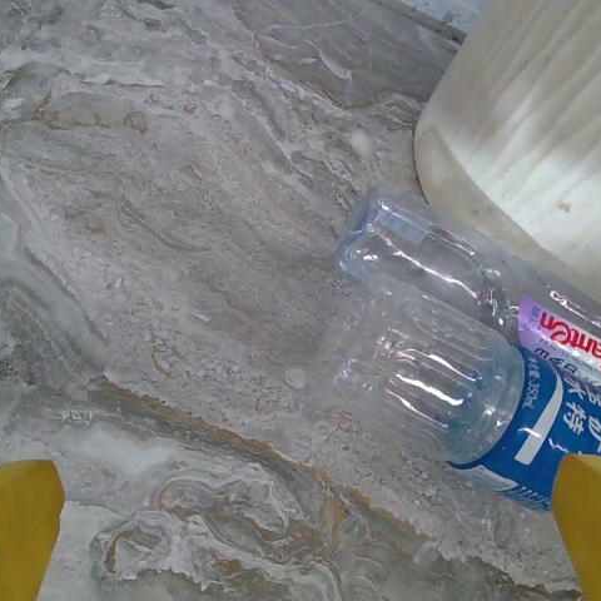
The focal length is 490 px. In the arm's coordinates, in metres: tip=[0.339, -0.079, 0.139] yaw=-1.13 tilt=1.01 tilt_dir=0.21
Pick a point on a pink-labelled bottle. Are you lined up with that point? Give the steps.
Pink-labelled bottle: at (492, 294)
Where the gripper would land if it went straight down: (199, 535)
Gap right in the image ≈ 0.120 m
Gap up in the image ≈ 0.105 m
Image right, in the arm's axes = (cos(yaw), sin(yaw)) = (cos(-1.13), sin(-1.13)) = (0.427, -0.904)
Image up, in the arm's axes = (-sin(yaw), cos(yaw)) = (0.904, 0.427)
Move = gap right * image right + gap up * image up = 0.120 * (0.427, -0.904) + 0.105 * (0.904, 0.427) = (0.146, -0.064) m
New position = tip + move = (0.339, -0.079) + (0.146, -0.064) = (0.485, -0.143) m
Distance to move = sqrt(0.146^2 + (-0.064)^2) = 0.159 m
Lined up (within 0.02 m)? 0.159 >= 0.02, so no
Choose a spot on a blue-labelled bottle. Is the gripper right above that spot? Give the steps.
Blue-labelled bottle: at (480, 401)
Where the gripper would land if it went straight down: (199, 535)
Gap right in the image ≈ 0.095 m
Gap up in the image ≈ 0.047 m
Image right, in the arm's axes = (cos(yaw), sin(yaw)) = (cos(-1.13), sin(-1.13)) = (0.427, -0.904)
Image up, in the arm's axes = (-sin(yaw), cos(yaw)) = (0.904, 0.427)
Move = gap right * image right + gap up * image up = 0.095 * (0.427, -0.904) + 0.047 * (0.904, 0.427) = (0.083, -0.066) m
New position = tip + move = (0.339, -0.079) + (0.083, -0.066) = (0.422, -0.145) m
Distance to move = sqrt(0.083^2 + (-0.066)^2) = 0.106 m
Lined up (within 0.02 m)? 0.106 >= 0.02, so no
